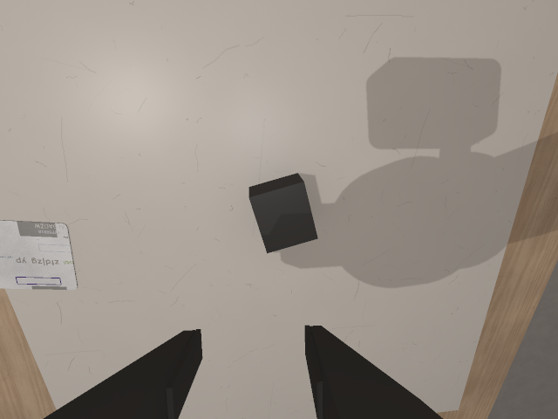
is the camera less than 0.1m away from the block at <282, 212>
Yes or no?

no

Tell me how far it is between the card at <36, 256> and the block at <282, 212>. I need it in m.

0.177

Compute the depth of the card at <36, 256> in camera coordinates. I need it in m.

0.198

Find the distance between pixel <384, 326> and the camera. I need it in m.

0.254

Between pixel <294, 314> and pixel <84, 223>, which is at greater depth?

pixel <294, 314>

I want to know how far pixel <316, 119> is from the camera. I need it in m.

0.186

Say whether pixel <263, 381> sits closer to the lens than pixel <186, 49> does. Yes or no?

no

